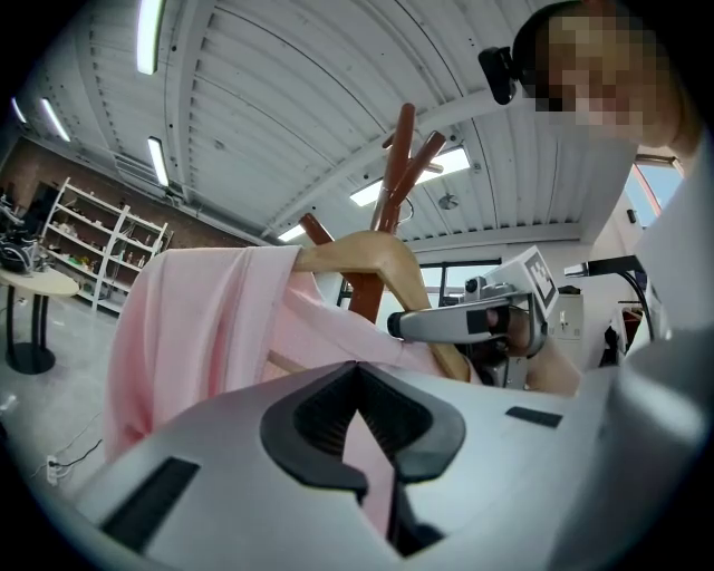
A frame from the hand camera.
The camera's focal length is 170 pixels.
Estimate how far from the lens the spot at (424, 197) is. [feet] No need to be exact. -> It's about 7 ft away.
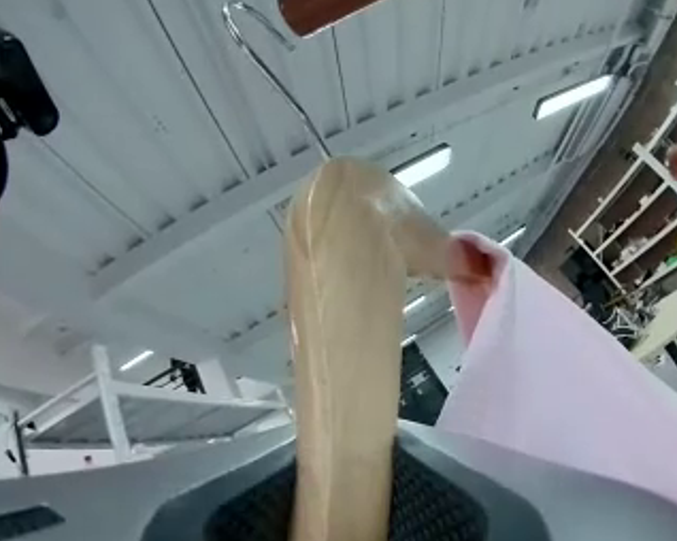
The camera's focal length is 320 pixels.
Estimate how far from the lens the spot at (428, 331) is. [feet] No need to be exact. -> It's about 17 ft away.
